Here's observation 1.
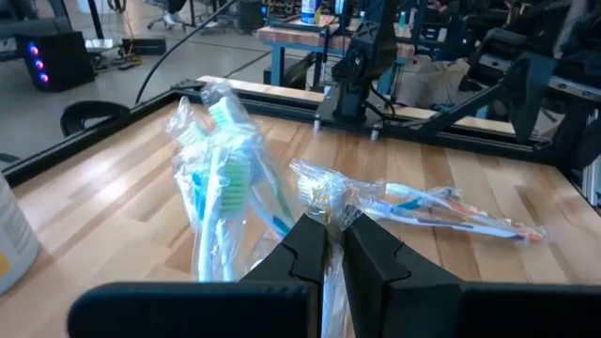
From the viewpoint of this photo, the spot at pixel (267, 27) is 1.59 metres away.
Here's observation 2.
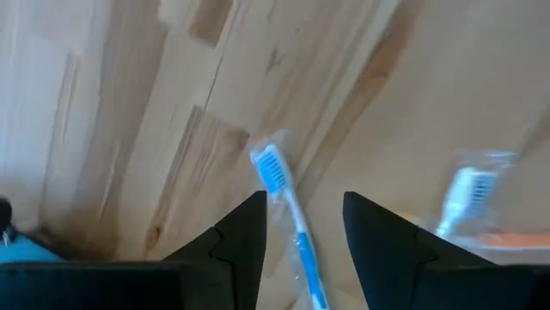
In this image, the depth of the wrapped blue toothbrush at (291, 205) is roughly 0.20 metres.
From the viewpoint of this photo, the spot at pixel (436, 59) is 0.17 metres away.
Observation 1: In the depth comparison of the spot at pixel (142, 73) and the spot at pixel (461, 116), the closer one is the spot at pixel (461, 116).
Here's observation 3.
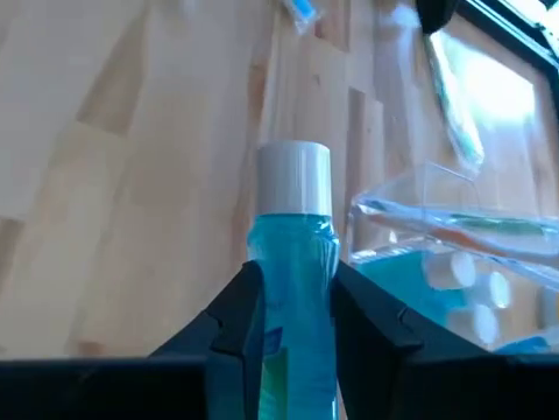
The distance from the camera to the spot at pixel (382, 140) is 0.36 metres.
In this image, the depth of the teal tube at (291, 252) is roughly 0.09 metres.
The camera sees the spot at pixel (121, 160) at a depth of 0.23 metres.
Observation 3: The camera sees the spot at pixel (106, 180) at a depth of 0.22 metres.
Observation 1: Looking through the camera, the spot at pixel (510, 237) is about 0.35 metres away.
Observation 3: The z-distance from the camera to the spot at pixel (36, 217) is 0.19 metres.
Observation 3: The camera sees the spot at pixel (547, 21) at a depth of 0.61 metres.
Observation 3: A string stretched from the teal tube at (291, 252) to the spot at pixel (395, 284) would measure 0.19 metres.
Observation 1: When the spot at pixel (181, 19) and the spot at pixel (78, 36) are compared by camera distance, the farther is the spot at pixel (181, 19).
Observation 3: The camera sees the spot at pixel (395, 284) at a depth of 0.25 metres.
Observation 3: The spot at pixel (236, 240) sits 0.25 metres from the camera.
